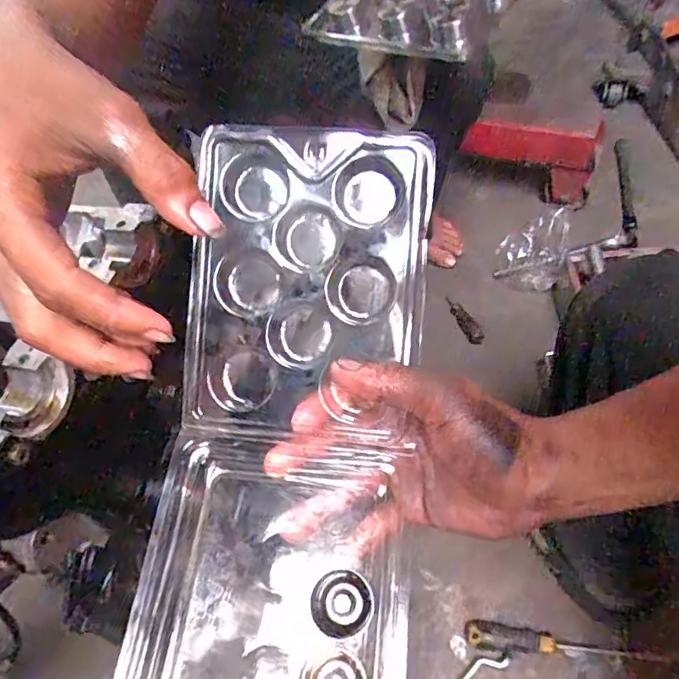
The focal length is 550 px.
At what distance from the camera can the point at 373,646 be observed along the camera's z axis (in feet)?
0.935

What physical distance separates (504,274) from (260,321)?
756 mm

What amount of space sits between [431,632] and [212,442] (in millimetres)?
530

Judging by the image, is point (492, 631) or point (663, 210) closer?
point (492, 631)

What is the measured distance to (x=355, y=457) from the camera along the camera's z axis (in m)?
0.317

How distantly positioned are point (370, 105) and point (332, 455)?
43.2 centimetres

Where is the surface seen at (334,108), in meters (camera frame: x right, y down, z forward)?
(-0.006, -0.261, 0.614)

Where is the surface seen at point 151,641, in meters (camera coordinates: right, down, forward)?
(-0.096, 0.155, 0.290)

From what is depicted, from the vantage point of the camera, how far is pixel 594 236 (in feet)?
3.314

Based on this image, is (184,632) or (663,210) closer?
(184,632)

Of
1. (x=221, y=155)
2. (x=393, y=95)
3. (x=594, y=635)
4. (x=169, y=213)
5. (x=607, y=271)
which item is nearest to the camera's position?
(x=169, y=213)

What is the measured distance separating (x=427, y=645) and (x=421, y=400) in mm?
557

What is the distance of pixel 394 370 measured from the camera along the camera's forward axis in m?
0.287

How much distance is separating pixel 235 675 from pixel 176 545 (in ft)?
0.237

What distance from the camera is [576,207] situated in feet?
3.352

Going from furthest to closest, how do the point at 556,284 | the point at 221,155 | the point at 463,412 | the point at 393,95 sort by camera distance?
the point at 556,284 → the point at 393,95 → the point at 221,155 → the point at 463,412

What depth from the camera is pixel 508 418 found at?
0.898ft

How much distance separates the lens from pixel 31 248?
206 millimetres

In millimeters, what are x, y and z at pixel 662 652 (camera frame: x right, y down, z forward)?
(377, 365, 657)

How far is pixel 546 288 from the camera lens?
0.983 m

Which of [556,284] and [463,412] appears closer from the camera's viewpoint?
[463,412]

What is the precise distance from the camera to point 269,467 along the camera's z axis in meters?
0.325

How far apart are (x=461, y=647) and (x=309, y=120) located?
0.671m
